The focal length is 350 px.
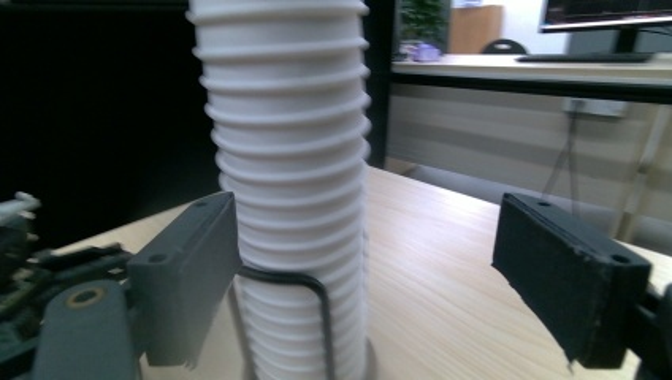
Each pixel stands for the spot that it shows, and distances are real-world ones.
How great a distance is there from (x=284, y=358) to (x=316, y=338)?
1.02 inches

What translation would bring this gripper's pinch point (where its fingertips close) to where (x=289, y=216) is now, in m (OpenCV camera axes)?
(-0.033, 0.007, 0.067)

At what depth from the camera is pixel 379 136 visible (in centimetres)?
143.7

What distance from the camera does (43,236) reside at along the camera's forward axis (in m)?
1.10

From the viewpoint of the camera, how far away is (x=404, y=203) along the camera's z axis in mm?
546

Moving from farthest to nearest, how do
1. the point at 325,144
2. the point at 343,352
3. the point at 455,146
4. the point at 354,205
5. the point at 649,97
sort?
the point at 455,146, the point at 649,97, the point at 343,352, the point at 354,205, the point at 325,144

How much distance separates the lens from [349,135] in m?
0.17

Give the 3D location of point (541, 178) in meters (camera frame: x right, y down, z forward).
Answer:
(0.842, -0.046, 1.404)

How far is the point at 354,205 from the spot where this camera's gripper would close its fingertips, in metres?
0.09

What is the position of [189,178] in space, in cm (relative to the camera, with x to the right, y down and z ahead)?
(-58.8, -4.5, 138.1)

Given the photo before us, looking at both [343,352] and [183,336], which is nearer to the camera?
[183,336]

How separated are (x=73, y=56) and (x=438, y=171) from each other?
1.54 meters

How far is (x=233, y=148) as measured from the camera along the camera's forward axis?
0.562ft

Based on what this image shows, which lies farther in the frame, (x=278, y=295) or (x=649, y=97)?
(x=649, y=97)

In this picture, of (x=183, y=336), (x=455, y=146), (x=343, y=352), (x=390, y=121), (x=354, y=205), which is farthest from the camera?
(x=390, y=121)

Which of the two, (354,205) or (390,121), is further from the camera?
(390,121)

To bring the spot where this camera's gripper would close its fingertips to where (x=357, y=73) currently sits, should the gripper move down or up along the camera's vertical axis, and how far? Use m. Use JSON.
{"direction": "up", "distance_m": 0.063}

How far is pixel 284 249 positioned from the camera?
185mm

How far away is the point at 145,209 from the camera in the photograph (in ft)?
4.27

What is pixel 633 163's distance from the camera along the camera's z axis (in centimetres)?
116.5

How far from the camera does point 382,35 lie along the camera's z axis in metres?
1.31

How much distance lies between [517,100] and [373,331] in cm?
136.9

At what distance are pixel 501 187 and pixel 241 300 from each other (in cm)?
153.6

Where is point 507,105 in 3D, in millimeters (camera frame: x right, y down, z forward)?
(712, -348, 1417)

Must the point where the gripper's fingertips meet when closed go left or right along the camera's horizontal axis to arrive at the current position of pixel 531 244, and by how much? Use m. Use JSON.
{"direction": "right", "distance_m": 0.040}

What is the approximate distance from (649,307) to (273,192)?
0.14m

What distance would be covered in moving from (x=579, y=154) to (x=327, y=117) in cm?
144.5
